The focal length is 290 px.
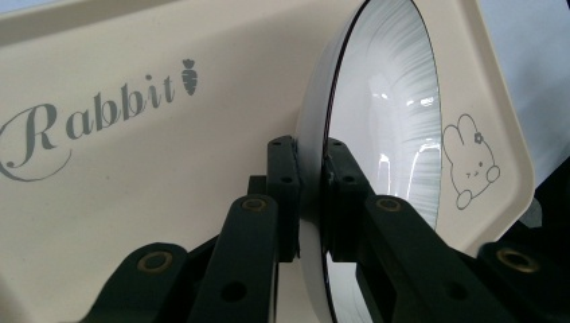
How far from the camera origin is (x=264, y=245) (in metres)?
0.062

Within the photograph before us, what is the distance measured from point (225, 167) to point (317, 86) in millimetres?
88

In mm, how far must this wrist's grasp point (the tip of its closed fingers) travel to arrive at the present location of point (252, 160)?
70

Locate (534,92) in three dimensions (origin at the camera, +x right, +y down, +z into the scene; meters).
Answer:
(0.263, -0.073, 0.306)

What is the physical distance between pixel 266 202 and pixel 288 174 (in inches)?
0.58

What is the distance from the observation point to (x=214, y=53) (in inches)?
6.65

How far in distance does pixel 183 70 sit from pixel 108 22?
4.2cm

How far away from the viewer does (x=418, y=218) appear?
70mm

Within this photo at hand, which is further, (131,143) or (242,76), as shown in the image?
(242,76)

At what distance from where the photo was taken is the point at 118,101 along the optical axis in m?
0.149

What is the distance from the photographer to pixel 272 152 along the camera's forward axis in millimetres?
104

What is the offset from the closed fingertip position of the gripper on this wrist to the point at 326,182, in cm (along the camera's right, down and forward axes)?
(0.3, -0.1, -2.5)

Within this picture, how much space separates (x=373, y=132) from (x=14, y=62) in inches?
7.41

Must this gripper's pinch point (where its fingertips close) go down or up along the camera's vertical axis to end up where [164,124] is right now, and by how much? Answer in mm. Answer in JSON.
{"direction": "up", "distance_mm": 28}

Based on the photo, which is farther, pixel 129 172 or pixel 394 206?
pixel 129 172

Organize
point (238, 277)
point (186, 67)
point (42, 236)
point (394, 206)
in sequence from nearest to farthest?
point (238, 277) < point (394, 206) < point (42, 236) < point (186, 67)

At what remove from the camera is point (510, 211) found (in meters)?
0.270

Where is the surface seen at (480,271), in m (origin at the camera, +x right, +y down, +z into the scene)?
(0.041, 0.023, 0.061)

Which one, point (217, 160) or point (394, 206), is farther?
point (217, 160)

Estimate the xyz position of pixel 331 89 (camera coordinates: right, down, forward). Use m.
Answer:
(0.015, -0.023, 0.092)

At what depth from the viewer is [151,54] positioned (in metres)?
0.155

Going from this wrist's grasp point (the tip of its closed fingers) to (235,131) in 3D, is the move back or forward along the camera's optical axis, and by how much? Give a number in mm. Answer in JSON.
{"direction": "forward", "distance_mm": 60}

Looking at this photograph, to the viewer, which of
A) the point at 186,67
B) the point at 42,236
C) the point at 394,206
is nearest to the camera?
the point at 394,206

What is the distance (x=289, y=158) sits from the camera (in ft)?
0.326

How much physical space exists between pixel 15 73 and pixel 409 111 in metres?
0.216

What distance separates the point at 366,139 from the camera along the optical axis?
182 mm

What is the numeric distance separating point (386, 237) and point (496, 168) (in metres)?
0.275
